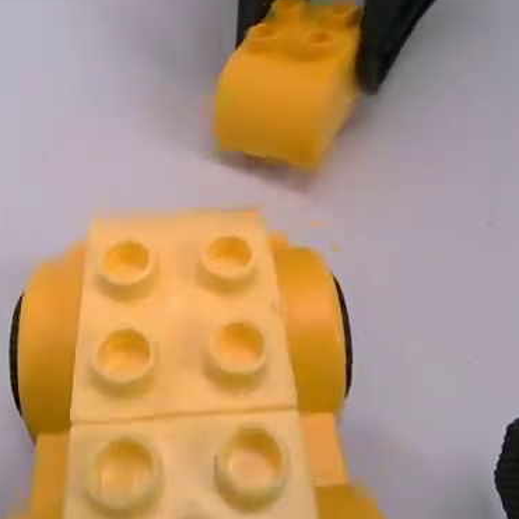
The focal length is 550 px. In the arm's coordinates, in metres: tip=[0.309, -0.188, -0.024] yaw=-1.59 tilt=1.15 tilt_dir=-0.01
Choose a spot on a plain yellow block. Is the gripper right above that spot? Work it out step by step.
Plain yellow block: at (182, 502)
Where the gripper would land: (235, 455)
Error right in the image ≈ -0.006 m
Error up in the image ≈ -0.014 m
Image right, in the arm's axes = (cos(yaw), sin(yaw)) = (cos(-1.59), sin(-1.59)) = (-0.019, -1.000)
Image up, in the arm's axes = (-sin(yaw), cos(yaw)) = (1.000, -0.019)
Move = error right × image right + error up × image up = -0.006 × (-0.019, -1.000) + (-0.014) × (1.000, -0.019) = (-0.014, 0.006) m
Goal = tip + move = (0.309, -0.188) + (-0.014, 0.006) = (0.295, -0.182) m
Length of the move = √((-0.014)² + 0.006²) = 0.015 m
Lined up (within 0.02 m)? 0.015 < 0.02, so yes
